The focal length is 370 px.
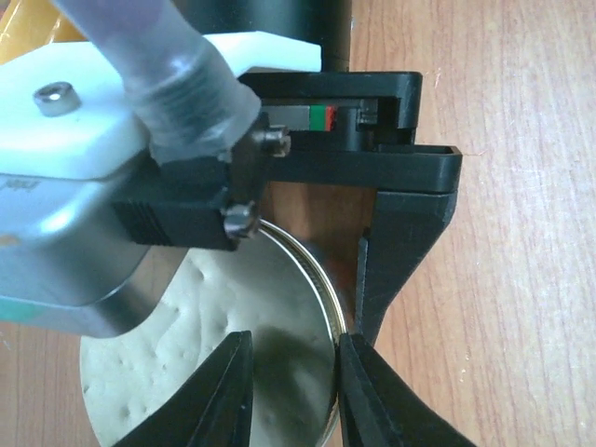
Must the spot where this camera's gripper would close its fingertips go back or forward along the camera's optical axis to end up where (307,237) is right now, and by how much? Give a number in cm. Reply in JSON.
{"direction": "forward", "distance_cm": 7.2}

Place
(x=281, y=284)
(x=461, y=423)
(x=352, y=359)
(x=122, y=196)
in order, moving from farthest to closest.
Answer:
(x=461, y=423) > (x=281, y=284) > (x=352, y=359) > (x=122, y=196)

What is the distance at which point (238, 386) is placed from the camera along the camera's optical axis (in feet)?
0.245

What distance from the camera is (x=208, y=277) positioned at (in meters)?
0.107

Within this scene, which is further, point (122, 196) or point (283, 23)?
point (283, 23)

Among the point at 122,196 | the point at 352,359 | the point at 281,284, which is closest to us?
the point at 122,196

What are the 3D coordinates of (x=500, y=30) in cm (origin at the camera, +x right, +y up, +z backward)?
(8.9, 8.4, -15.5)

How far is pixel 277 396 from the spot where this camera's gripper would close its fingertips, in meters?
0.013

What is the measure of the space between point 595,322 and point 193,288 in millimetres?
145

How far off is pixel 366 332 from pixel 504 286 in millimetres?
65

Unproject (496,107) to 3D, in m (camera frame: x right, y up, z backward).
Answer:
(0.085, 0.050, -0.152)

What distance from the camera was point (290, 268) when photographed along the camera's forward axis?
0.327 ft

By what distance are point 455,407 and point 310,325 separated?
88mm

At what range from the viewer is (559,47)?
14.8cm

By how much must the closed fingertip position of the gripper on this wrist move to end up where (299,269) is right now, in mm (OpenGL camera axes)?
(1, 22, -4)

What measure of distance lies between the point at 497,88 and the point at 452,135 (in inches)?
1.05

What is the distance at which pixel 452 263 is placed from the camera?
0.149m

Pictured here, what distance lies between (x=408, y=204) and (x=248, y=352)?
0.172ft

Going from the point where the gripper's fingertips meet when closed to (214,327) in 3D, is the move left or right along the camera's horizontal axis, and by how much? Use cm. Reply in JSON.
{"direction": "left", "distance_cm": 2.3}

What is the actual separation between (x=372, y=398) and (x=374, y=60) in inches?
6.03

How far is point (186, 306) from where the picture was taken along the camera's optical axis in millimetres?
108

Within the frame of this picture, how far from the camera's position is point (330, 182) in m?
0.093

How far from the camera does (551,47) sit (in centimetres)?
14.9

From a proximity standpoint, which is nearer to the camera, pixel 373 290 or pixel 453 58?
pixel 373 290

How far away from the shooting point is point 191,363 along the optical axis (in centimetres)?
10.4

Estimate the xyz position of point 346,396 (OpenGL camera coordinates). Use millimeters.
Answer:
(12, -39, -82)
